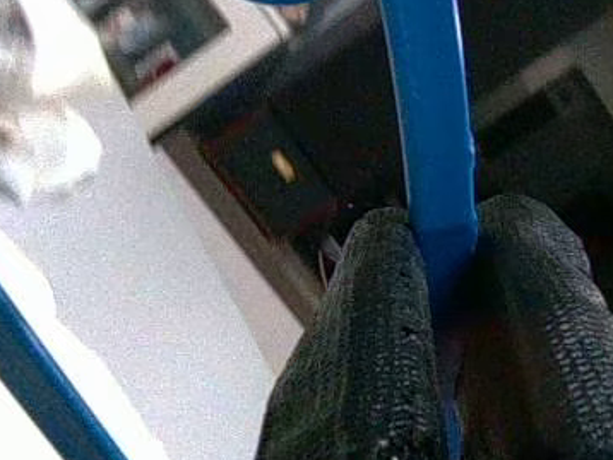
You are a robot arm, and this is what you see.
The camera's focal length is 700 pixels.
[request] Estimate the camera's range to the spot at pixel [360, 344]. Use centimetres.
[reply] approx. 6.6 centimetres
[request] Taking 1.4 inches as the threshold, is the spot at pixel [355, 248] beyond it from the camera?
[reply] yes
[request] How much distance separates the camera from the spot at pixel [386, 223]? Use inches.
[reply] approx. 3.4 inches
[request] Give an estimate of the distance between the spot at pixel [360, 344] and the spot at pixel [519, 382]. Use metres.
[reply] approx. 0.015 metres
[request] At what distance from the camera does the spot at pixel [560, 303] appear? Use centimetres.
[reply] approx. 6.7 centimetres
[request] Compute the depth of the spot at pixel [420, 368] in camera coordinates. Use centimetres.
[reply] approx. 6.4 centimetres
